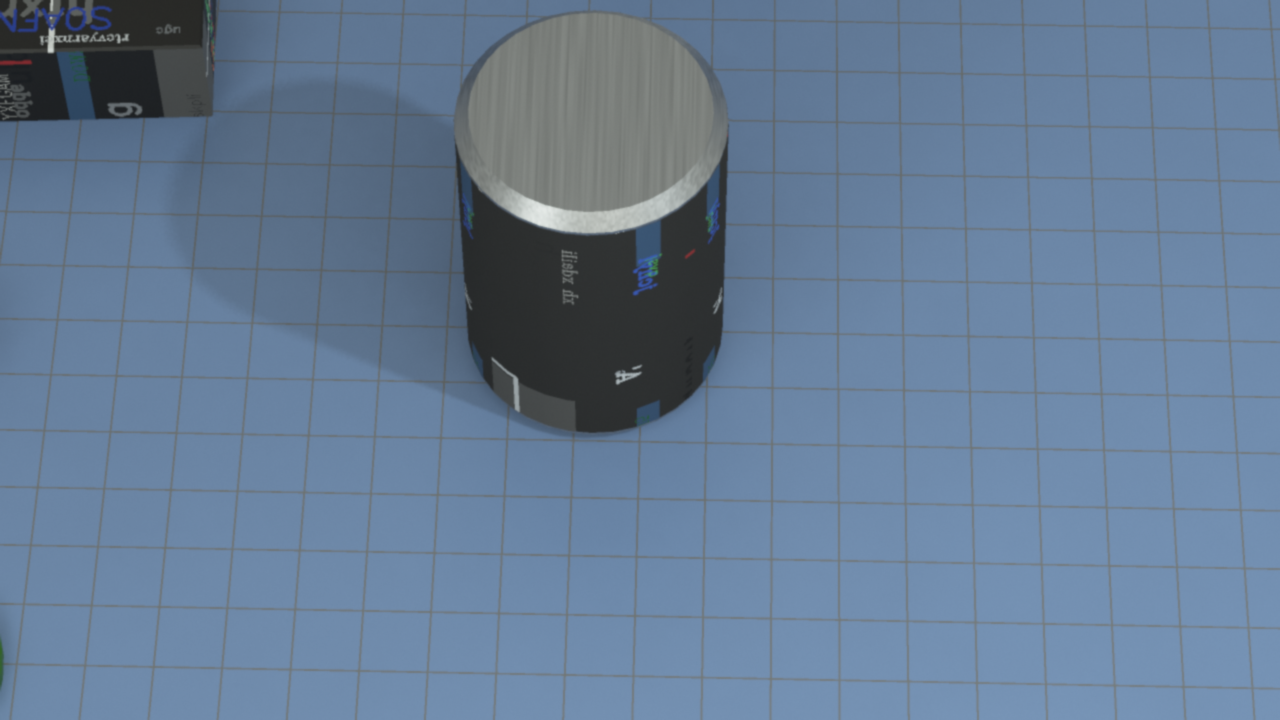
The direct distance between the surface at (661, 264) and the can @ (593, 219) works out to 3 cm.
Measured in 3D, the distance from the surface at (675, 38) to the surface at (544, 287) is 8 cm.
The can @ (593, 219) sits 108 cm from the camera.
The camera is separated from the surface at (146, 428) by 117 cm.
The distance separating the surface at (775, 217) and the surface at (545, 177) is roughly 14 cm.
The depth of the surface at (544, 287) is 111 cm.
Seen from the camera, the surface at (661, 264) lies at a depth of 110 cm.
